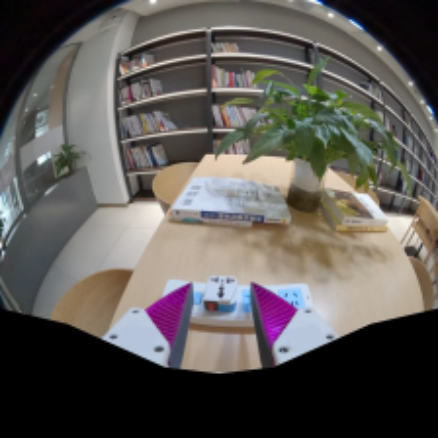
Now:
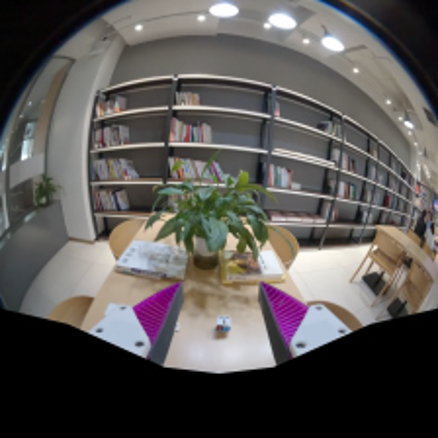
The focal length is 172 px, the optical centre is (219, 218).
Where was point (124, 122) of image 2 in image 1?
[154, 76]
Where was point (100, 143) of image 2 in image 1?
[129, 100]
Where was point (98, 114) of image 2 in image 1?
[123, 73]
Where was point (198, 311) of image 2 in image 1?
[326, 272]
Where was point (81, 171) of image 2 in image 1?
[108, 130]
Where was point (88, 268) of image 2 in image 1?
[122, 233]
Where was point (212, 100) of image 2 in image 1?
[251, 51]
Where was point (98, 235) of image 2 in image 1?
[132, 197]
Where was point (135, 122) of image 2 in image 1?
[168, 75]
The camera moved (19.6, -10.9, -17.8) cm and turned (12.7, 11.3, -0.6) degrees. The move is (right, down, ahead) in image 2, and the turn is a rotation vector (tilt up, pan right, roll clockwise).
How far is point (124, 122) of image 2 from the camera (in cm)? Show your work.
Match in image 1: (154, 76)
Lens distortion: too large to triangulate
Depth ≈ 166.2 cm
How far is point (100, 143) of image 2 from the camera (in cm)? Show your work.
Match in image 1: (129, 100)
Lens distortion: too large to triangulate
Depth ≈ 157.3 cm
